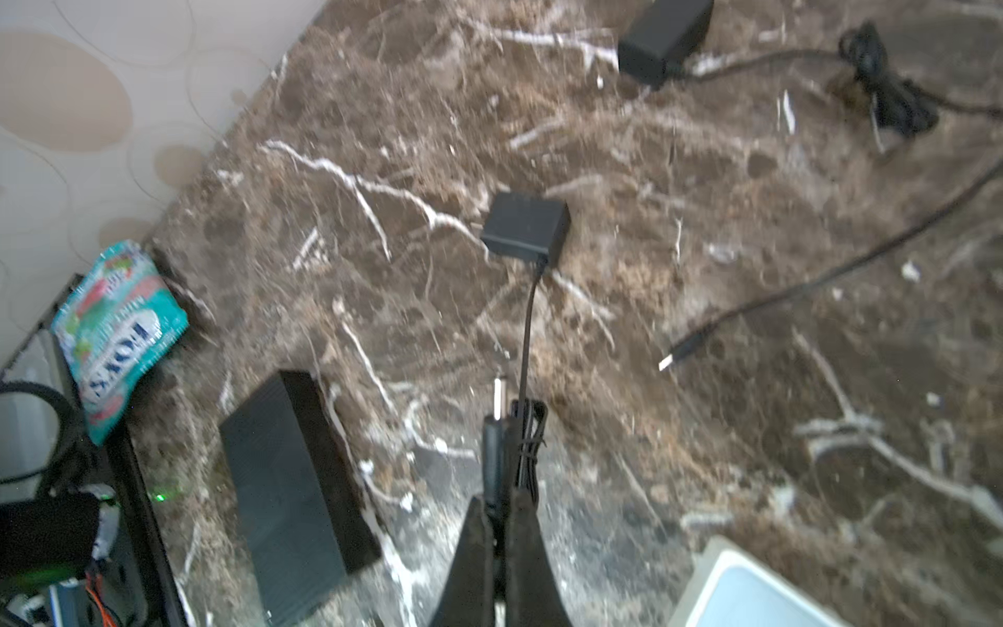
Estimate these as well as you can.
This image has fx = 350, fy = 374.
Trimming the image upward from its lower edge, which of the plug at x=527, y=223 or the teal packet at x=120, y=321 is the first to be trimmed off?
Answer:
the teal packet
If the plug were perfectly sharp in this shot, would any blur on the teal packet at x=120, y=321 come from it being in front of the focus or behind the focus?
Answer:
behind the focus
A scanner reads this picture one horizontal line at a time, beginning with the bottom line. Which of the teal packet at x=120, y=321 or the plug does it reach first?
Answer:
the teal packet
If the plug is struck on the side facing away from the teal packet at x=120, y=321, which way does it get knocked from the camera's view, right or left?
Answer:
left
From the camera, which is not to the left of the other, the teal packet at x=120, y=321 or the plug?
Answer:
the plug
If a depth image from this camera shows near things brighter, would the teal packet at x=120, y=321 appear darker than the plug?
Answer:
yes
